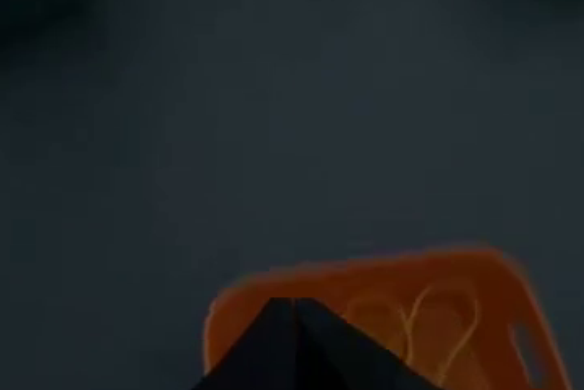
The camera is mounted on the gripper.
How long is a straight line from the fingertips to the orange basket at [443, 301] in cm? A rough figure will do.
19

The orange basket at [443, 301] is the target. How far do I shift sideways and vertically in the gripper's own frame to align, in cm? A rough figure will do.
right by 9; down by 8

